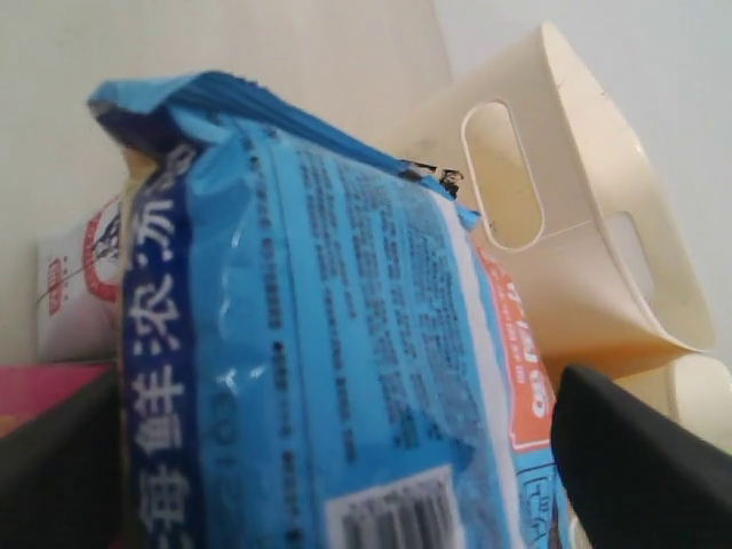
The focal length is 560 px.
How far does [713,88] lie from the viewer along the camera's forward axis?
0.462 metres

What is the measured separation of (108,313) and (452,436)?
107mm

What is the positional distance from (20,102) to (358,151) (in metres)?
0.152

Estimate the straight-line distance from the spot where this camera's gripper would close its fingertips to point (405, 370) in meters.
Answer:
0.022

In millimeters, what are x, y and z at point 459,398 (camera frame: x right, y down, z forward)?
(19, 30, 115)

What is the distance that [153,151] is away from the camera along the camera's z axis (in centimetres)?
9.8

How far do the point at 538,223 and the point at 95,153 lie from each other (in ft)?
0.656

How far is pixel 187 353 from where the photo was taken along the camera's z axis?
0.274 ft

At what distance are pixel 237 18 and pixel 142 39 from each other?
3.14 inches

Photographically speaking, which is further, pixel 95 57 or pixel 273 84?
pixel 273 84

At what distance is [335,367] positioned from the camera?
9.0cm

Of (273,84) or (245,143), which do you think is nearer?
(245,143)

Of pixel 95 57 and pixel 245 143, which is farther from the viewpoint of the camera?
pixel 95 57

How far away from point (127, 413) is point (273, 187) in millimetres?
42

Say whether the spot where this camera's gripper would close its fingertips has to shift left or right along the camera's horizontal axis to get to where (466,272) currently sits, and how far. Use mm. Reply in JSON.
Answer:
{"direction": "right", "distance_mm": 25}

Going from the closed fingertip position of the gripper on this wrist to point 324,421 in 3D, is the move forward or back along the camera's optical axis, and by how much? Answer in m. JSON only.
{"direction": "back", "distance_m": 0.035}

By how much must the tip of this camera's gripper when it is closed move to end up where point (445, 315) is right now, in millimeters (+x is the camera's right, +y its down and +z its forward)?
(18, -18, 3)

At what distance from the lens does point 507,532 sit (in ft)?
0.373

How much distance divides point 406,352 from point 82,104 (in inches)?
7.45

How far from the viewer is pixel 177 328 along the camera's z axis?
85 mm

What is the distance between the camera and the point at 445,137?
314 mm

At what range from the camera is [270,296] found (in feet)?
0.286

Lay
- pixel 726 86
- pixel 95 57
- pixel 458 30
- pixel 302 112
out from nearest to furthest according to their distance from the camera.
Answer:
pixel 302 112 < pixel 95 57 < pixel 726 86 < pixel 458 30

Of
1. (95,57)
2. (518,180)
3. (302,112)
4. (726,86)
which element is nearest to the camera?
(302,112)

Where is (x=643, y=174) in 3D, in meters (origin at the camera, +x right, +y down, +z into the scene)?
(0.222, -0.061, 0.452)

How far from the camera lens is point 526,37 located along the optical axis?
30.5 cm

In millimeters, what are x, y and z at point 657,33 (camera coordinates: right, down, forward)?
(256, -191, 498)
